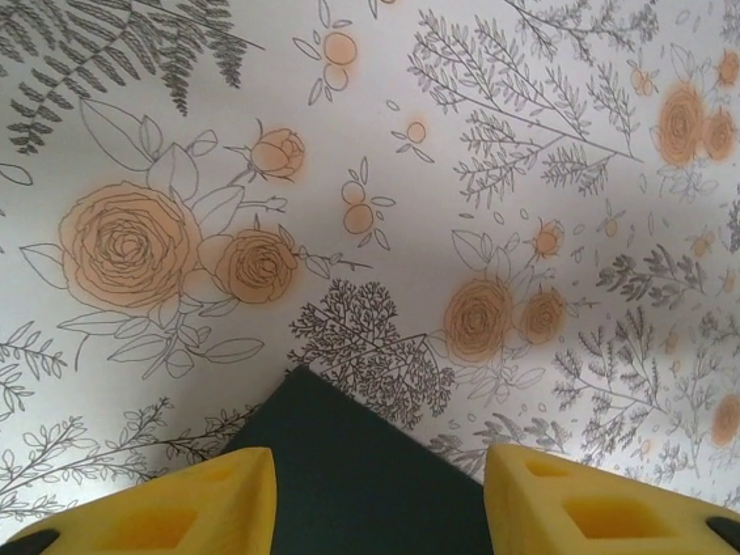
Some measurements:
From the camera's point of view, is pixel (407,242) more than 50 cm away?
No
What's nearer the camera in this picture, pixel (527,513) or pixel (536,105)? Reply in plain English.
Pixel (527,513) is closer to the camera.
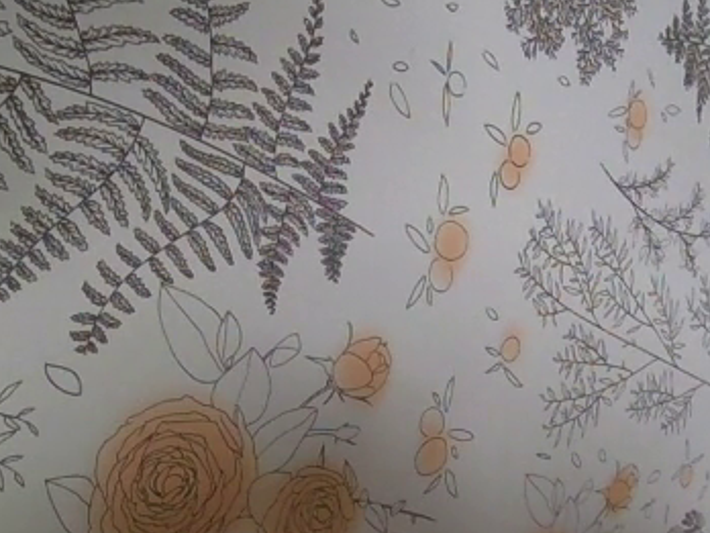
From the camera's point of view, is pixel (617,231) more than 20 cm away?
Yes
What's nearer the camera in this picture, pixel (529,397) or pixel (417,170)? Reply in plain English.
Pixel (417,170) is closer to the camera.
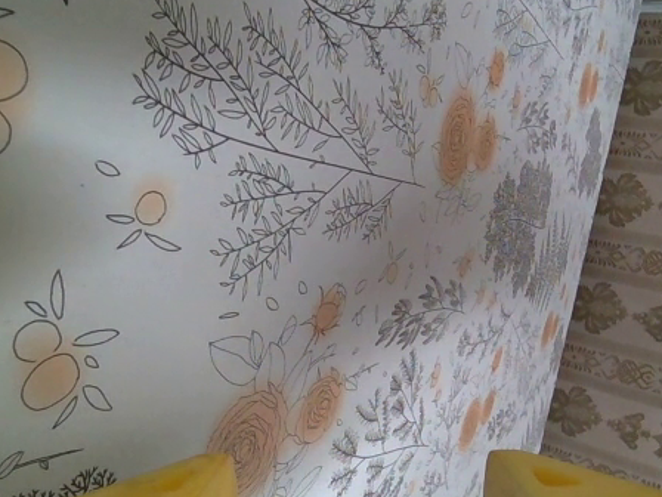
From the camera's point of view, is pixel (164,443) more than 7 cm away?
Yes
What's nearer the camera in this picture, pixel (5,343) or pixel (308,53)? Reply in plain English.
Pixel (5,343) is closer to the camera.
